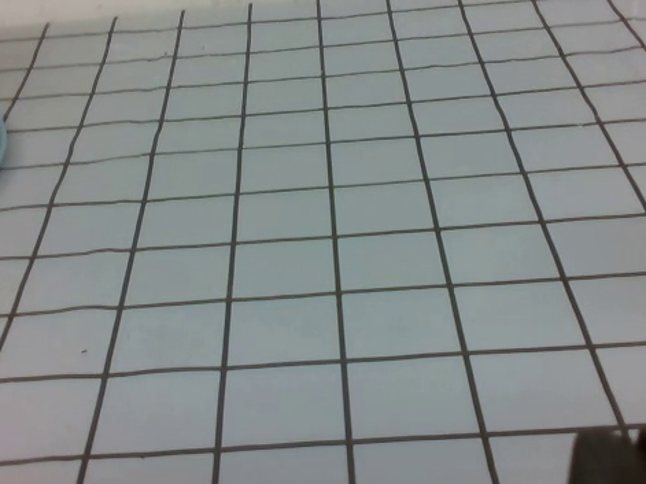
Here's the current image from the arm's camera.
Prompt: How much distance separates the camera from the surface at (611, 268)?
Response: 33.2 cm

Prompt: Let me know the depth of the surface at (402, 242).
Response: 34.9 cm

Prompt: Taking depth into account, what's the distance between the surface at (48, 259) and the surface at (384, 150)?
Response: 16.3 cm

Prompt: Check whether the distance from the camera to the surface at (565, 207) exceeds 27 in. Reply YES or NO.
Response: NO

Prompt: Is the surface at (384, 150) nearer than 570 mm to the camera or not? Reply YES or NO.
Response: YES

